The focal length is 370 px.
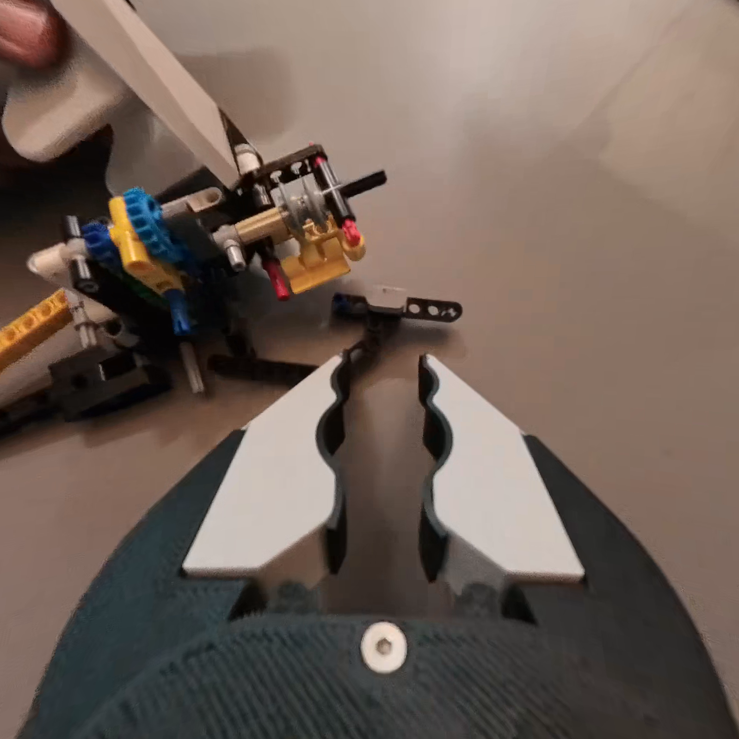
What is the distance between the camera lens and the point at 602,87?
8.18 inches

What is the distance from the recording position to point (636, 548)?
0.063 m

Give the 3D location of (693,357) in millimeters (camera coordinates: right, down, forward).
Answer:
(148, -5, 163)

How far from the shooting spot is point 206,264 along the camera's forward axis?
0.459 ft

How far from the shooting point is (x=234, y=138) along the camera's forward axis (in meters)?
0.159

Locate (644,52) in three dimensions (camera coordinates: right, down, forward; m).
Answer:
(0.156, -0.178, 0.214)

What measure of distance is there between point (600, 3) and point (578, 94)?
0.070m

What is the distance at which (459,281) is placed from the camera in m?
0.177

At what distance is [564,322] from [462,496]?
12.8 centimetres

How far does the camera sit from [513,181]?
0.192 meters

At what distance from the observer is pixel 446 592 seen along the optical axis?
13.8cm

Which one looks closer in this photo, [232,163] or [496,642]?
[496,642]

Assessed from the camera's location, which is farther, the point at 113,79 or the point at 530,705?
the point at 113,79

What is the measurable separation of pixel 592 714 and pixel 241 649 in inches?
1.74

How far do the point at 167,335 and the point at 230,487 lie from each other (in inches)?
4.04

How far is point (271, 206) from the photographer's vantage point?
13.7 centimetres

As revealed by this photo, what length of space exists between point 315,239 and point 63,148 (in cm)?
8.5

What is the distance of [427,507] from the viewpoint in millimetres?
73

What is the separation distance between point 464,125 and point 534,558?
21.4 cm

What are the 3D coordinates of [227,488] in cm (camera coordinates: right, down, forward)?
(-3.0, 2.5, 7.8)
